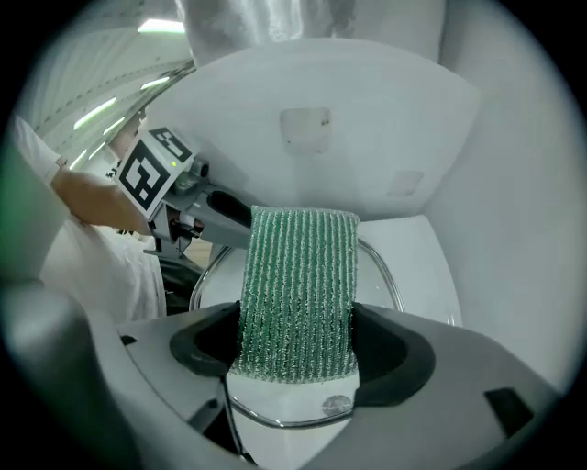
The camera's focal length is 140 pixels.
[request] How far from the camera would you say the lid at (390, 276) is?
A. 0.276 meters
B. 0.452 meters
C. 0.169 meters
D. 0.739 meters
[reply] C.
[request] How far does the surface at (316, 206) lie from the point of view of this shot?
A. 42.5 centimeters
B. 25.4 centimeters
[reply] B.
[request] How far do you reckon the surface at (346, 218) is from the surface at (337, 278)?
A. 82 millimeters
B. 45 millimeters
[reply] B.
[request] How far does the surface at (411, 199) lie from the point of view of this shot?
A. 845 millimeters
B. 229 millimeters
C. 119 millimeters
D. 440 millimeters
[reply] B.
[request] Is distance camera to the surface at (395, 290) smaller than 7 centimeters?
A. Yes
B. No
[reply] B.
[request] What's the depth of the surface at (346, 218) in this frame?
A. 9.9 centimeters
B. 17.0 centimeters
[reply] A.
